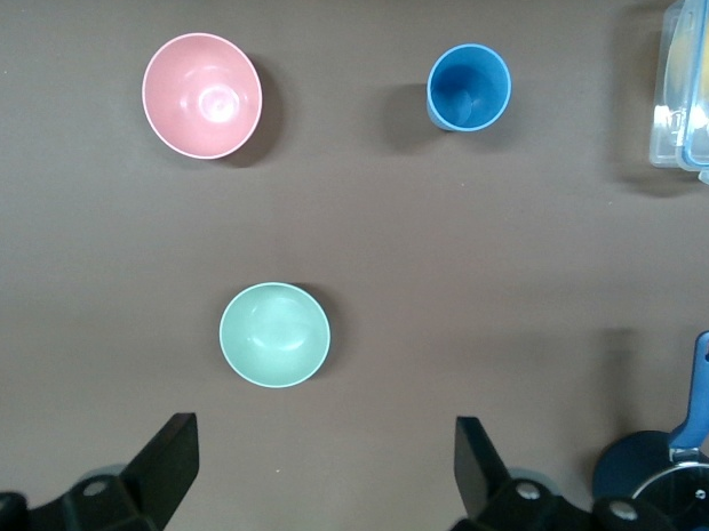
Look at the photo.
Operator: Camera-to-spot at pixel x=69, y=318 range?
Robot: It's about 60.0 centimeters away.
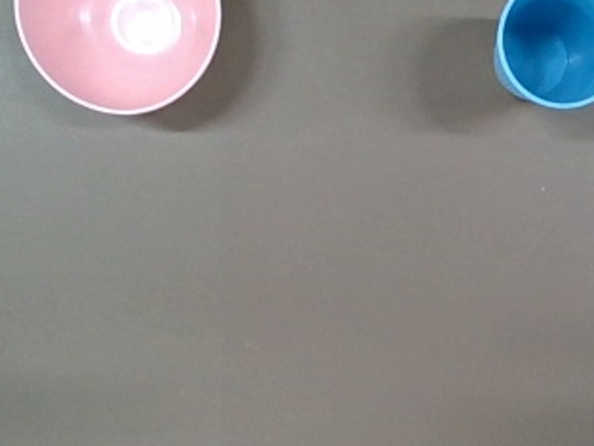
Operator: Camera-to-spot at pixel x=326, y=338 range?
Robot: It's about 57.3 centimeters away.
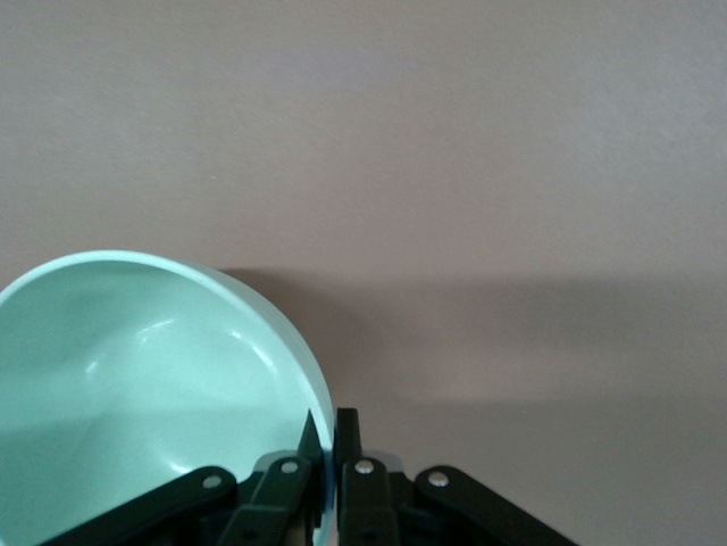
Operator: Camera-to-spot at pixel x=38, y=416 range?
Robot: It's about 16.3 centimeters away.
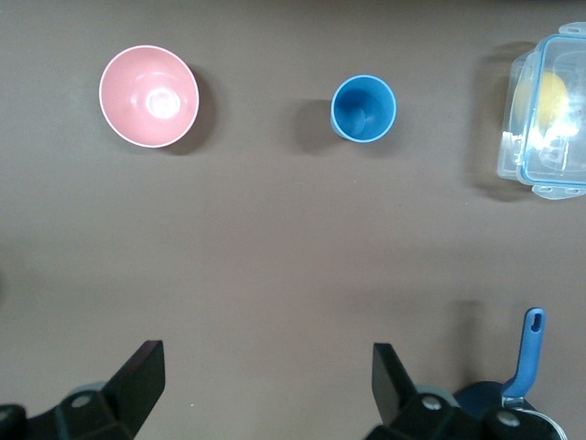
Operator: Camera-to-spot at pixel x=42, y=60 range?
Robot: It's about 51.9 centimeters away.
